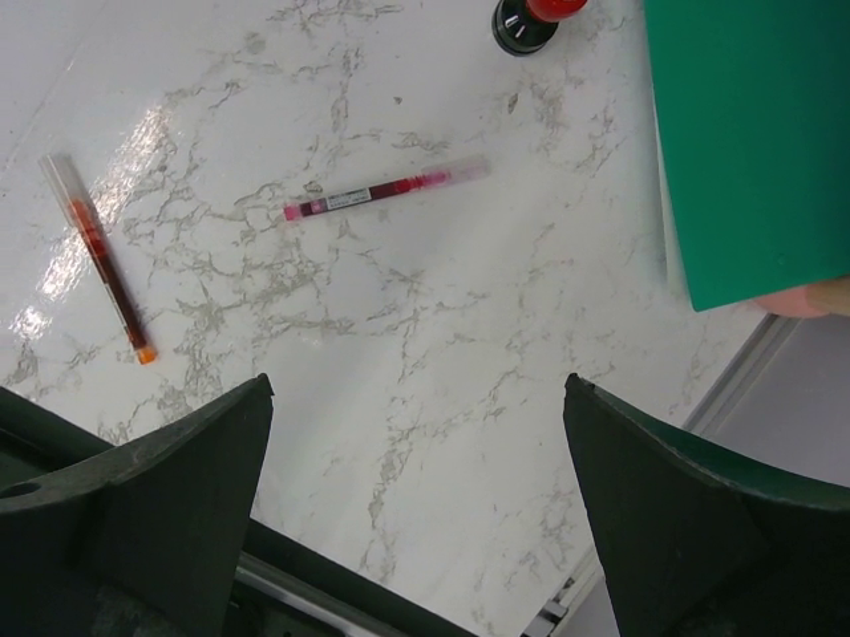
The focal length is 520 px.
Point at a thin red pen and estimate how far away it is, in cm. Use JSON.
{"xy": [72, 195], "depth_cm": 32.8}
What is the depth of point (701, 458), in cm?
8.8
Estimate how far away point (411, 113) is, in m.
0.353
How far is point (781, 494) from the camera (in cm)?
6.9
